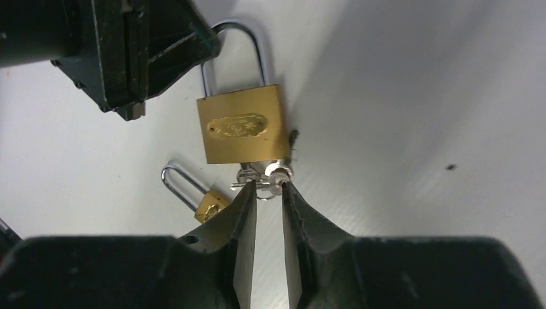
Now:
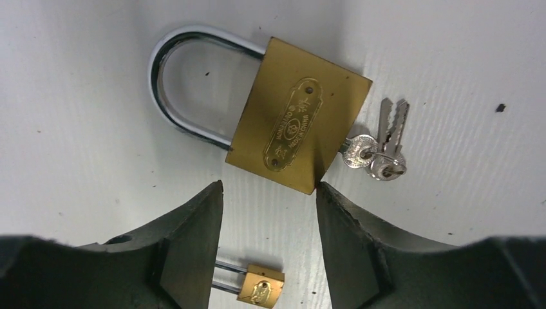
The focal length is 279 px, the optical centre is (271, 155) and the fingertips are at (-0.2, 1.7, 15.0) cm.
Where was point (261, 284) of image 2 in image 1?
[213, 206]
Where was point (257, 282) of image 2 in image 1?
[212, 203]
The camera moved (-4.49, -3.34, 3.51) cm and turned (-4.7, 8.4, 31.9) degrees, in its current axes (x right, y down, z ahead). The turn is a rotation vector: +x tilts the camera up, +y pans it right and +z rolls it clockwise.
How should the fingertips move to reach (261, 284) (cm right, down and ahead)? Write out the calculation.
Match in image 1: (213, 206)
Lens distortion: small
With the camera's turn undone = (213, 206) rotated by (4.7, -8.4, -31.9) degrees = (203, 220)
Parallax in y = 220 - 284 = -64 px
Pixels from centre = 220 - 155 = 65 px
Depth = (focal length * move down - pixels from centre * move ahead) / parallax = (279 * (-3.34) - 65 * 3.51) / (-64) = (-931.86 - 228.15) / (-64) = -1160.01 / (-64) = 18.1 cm
Right of the camera = (x - centre x) * depth / focal length = (261 - 271) * 18.1 / 279 = -0.6 cm
Down from the camera = (y - centre y) * depth / focal length = (284 - 155) * 18.1 / 279 = 8.4 cm
Offset = (right, down, depth) - fingertips = (-0.6, 8.4, 18.1) - (-0.2, 1.7, 15.0) = (-0.4, 6.7, 3.1) cm
Is that point where the fingertips would close? no
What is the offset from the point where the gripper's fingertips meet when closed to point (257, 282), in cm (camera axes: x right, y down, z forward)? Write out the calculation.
Match in image 1: (212, 203)
Lens distortion: small
With the camera's turn undone = (212, 203) rotated by (4.7, -8.4, -31.9) degrees = (200, 218)
Parallax in y = 218 - 282 = -64 px
Pixels from centre = 218 - 155 = 63 px
Depth = (focal length * move down - pixels from centre * move ahead) / parallax = (279 * (-3.34) - 63 * 3.51) / (-64) = (-931.86 - 221.13) / (-64) = -1152.99 / (-64) = 18.0 cm
Right of the camera = (x - centre x) * depth / focal length = (257 - 271) * 18.0 / 279 = -0.9 cm
Down from the camera = (y - centre y) * depth / focal length = (282 - 155) * 18.0 / 279 = 8.2 cm
Offset = (right, down, depth) - fingertips = (-0.9, 8.2, 18.0) - (-0.2, 1.7, 15.0) = (-0.7, 6.5, 3.0) cm
Is that point where the fingertips would close? no
